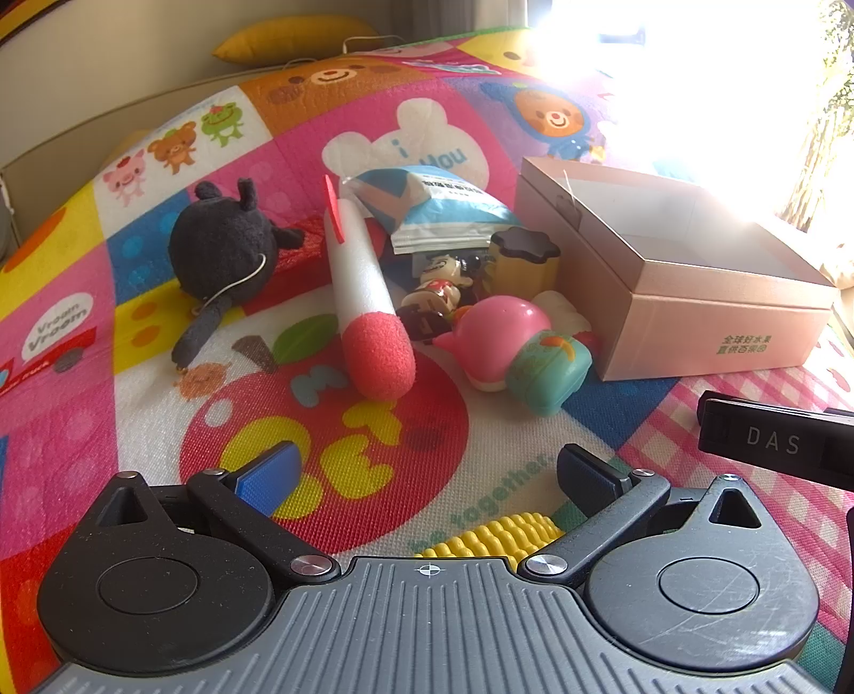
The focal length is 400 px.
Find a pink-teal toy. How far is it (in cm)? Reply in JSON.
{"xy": [528, 352], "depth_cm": 16.6}
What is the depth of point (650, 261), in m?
0.15
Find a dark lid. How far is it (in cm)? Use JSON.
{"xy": [525, 242], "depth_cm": 21.5}
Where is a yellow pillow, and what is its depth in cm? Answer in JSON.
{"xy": [293, 38], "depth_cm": 68.1}
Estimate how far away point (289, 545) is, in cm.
6.7
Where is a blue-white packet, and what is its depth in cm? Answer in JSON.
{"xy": [432, 205], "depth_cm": 22.6}
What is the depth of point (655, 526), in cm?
8.2
